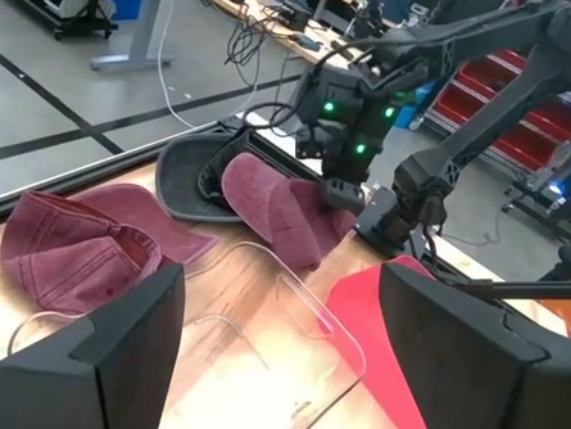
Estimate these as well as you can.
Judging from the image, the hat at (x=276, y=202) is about nineteen centimetres long.
